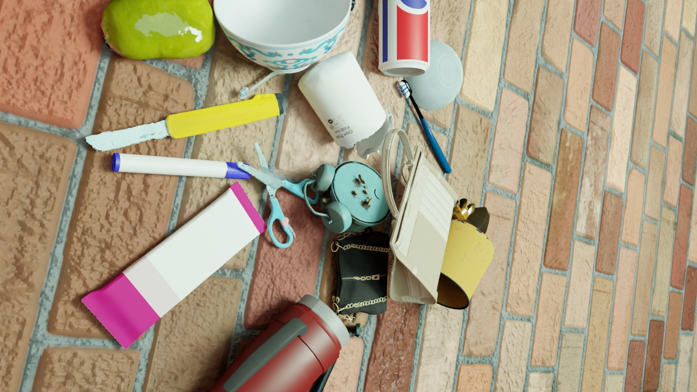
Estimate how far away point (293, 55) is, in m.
0.595
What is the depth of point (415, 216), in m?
0.590
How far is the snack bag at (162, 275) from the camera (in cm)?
53.2
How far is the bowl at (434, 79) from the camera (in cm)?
74.4
